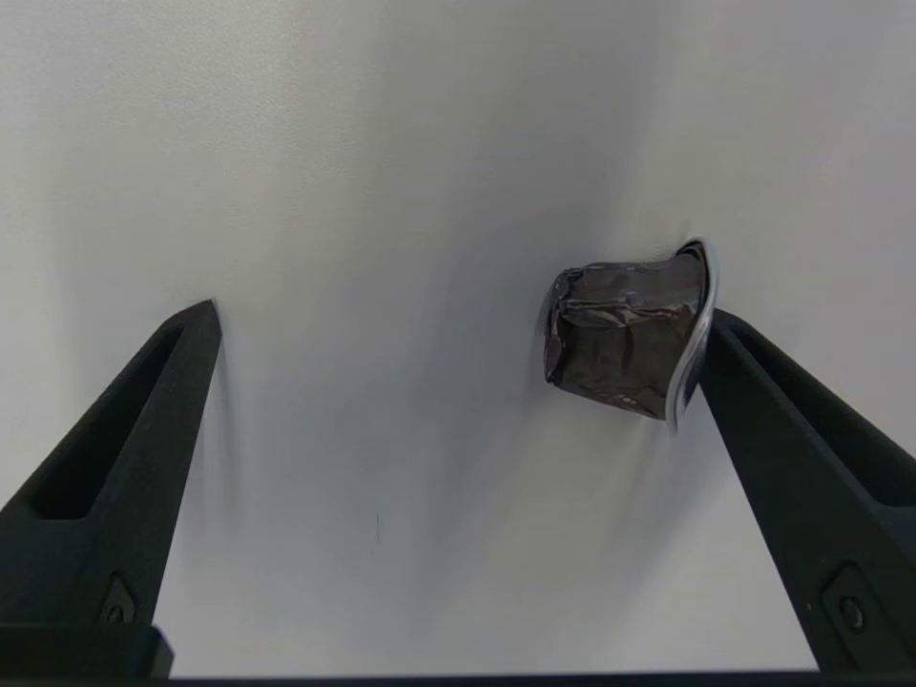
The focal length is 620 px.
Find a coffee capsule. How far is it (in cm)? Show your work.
Pixel: (627, 329)
Opposite edges: (550, 290), (706, 340)
Apparent size = sqrt((706 - 550)**2 + (340 - 290)**2) = 164 px
Real size ~ 3.0 cm
Distance = focal length * real size / apparent size = 620 * 3.0 / 164 = 11.3 cm
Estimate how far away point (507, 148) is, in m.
0.109
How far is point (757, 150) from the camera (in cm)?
10.9
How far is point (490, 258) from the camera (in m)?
0.120
